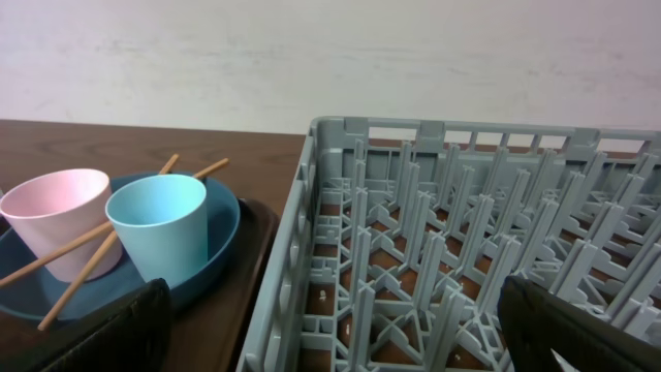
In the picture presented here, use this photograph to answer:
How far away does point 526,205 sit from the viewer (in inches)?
15.70

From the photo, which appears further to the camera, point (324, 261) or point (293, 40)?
point (293, 40)

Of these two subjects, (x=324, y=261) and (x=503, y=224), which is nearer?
(x=324, y=261)

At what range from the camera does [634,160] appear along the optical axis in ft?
1.368

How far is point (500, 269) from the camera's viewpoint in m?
0.247

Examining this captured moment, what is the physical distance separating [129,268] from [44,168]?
306 millimetres

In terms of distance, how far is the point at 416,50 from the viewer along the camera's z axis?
0.528 metres

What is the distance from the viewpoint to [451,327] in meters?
0.205

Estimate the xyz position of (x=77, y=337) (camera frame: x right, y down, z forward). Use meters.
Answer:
(-0.047, 0.029, 0.063)

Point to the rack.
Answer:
(466, 207)

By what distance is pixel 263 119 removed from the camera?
61.0 cm

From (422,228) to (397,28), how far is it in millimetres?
354

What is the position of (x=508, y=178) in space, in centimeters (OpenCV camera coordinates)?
(22.6, -0.8, 41.6)

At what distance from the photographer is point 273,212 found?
404mm

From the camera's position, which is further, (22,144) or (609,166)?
(22,144)

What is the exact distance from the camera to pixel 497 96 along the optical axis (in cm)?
55.3

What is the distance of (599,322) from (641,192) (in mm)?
504

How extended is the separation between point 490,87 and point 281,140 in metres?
0.362
